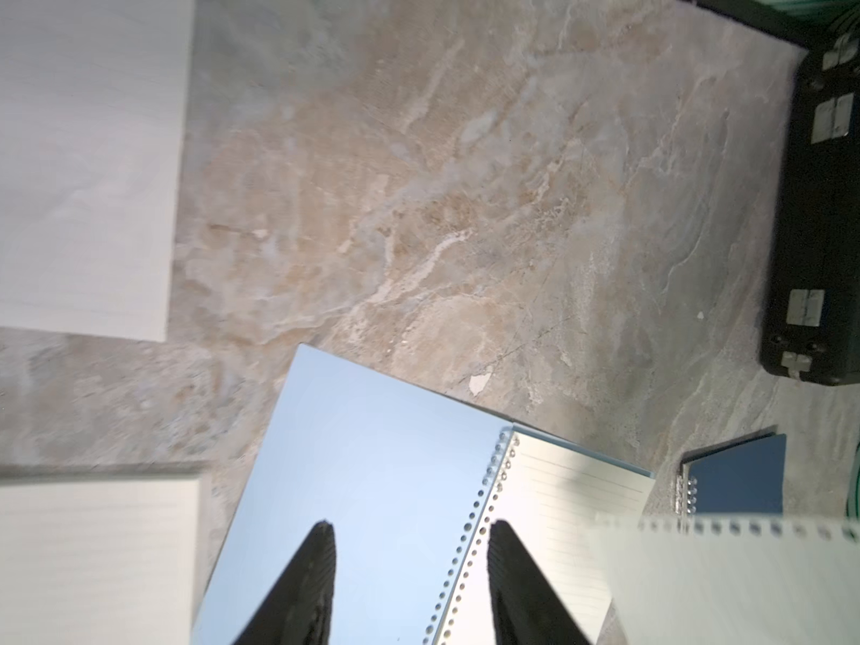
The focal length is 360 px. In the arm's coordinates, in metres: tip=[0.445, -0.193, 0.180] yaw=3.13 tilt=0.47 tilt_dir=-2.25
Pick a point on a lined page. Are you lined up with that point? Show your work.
Lined page: at (64, 560)
Going straight down, the gripper lands at: (341, 377)
Offset right in the picture: about -0.169 m
Offset up in the picture: about -0.094 m
Picture right, in the arm's axes = (cos(yaw), sin(yaw)) = (cos(3.13), sin(3.13)) = (-1.000, 0.012)
Picture up, in the arm's axes = (-sin(yaw), cos(yaw)) = (-0.012, -1.000)
Move = offset right * picture right + offset up * picture up = -0.169 * (-1.000, 0.012) + (-0.094) * (-0.012, -1.000) = (0.170, 0.092) m
Goal = tip + move = (0.445, -0.193) + (0.170, 0.092) = (0.615, -0.101) m
Length of the move = sqrt(0.170^2 + 0.092^2) = 0.193 m
Lined up (within 0.02 m)? 0.193 >= 0.02, so no
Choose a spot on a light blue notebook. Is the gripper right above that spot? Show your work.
Light blue notebook: at (380, 458)
Going straight down, the gripper lands at: (341, 377)
Offset right in the picture: about 0.028 m
Offset up in the picture: about -0.060 m
Picture right, in the arm's axes = (cos(yaw), sin(yaw)) = (cos(3.13), sin(3.13)) = (-1.000, 0.012)
Picture up, in the arm's axes = (-sin(yaw), cos(yaw)) = (-0.012, -1.000)
Move = offset right * picture right + offset up * picture up = 0.028 * (-1.000, 0.012) + (-0.060) * (-0.012, -1.000) = (-0.027, 0.060) m
Goal = tip + move = (0.445, -0.193) + (-0.027, 0.060) = (0.418, -0.133) m
Length of the move = sqrt((-0.027)^2 + 0.060^2) = 0.066 m
Lined up (within 0.02 m)? 0.066 >= 0.02, so no
